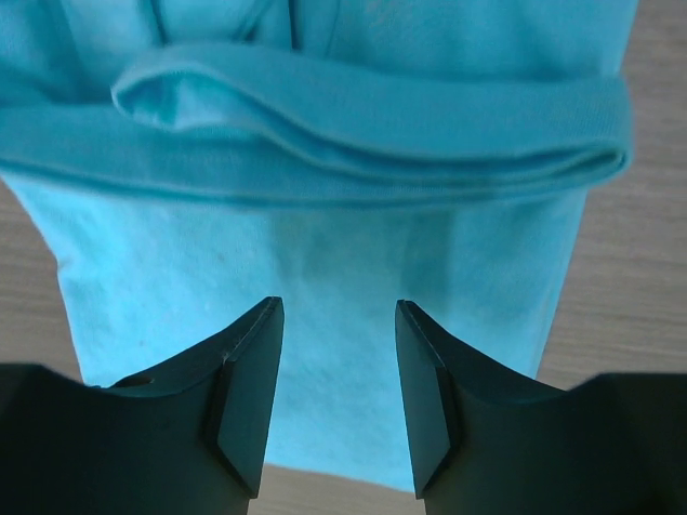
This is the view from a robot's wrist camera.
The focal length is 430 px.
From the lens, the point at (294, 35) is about 123mm away.
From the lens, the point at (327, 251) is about 153mm away.
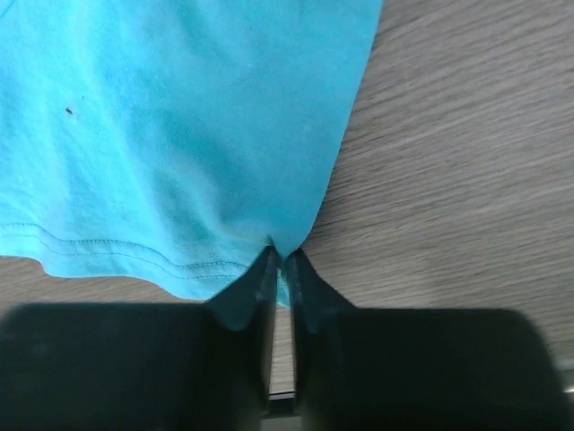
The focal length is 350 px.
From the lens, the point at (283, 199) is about 139mm away.
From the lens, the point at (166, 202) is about 144mm away.
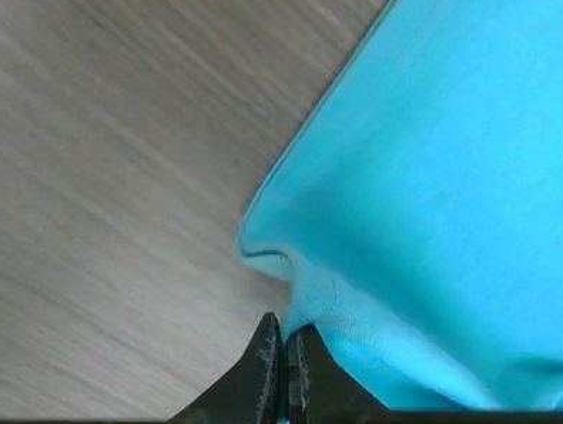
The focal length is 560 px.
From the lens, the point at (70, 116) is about 195mm away.
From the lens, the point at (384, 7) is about 195mm away.
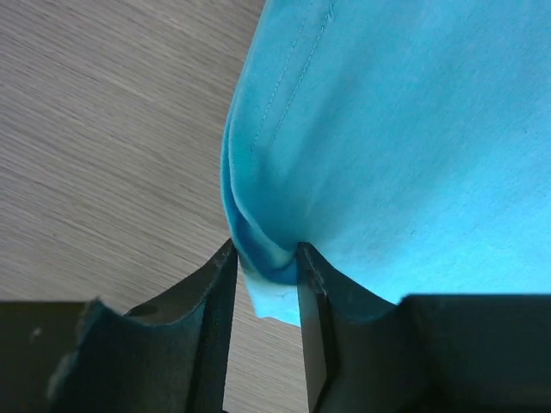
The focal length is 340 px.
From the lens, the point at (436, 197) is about 129mm away.
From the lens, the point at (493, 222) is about 131mm away.
